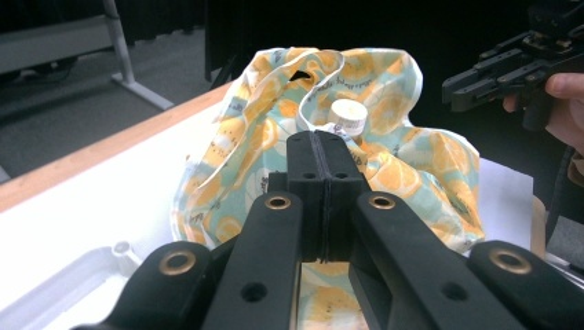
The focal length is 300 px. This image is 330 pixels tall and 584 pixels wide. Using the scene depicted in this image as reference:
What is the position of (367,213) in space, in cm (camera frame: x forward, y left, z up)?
(7.4, -1.8, -1.2)

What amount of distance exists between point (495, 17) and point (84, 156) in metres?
1.143

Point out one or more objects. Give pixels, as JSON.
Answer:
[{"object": "bottle cap", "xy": [349, 117]}, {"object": "bag", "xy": [413, 171]}]

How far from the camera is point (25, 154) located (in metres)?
1.296

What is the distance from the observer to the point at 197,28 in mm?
2635

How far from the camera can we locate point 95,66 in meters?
1.937

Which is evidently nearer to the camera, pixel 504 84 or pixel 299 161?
pixel 299 161

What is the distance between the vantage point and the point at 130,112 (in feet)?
5.303

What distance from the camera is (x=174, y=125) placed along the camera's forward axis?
472 millimetres

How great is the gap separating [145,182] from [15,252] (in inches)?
5.38

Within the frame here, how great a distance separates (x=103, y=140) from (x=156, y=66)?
182.1cm

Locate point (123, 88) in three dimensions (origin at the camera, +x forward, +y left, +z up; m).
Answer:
(1.776, 1.009, 0.459)

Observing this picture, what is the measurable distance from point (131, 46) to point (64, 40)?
83.6 cm

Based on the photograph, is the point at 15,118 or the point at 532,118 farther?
the point at 15,118

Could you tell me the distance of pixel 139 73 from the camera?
1.934 meters

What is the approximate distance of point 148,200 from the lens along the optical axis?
1.170ft

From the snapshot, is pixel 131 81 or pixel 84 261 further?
pixel 131 81

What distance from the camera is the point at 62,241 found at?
0.997ft
